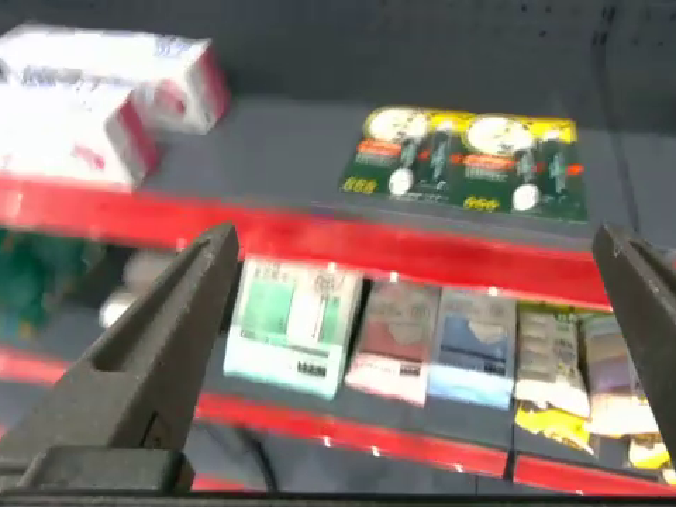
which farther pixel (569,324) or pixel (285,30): Pixel (569,324).
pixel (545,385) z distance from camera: 61.0 centimeters.
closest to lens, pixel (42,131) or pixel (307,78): Pixel (42,131).
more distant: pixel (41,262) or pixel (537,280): Pixel (41,262).
